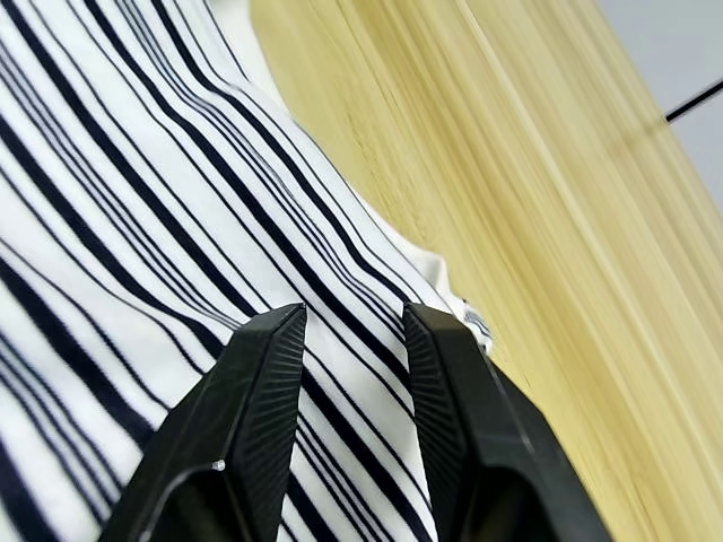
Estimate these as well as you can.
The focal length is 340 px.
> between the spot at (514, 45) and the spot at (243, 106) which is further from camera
spot at (514, 45)
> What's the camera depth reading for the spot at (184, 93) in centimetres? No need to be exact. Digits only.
12
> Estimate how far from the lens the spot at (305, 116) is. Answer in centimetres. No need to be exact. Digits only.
14
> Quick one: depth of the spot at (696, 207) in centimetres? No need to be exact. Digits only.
45
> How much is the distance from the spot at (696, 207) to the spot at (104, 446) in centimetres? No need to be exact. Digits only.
65
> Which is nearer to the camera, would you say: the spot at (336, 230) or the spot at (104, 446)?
spot at (104, 446)
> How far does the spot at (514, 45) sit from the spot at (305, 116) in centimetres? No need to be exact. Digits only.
26
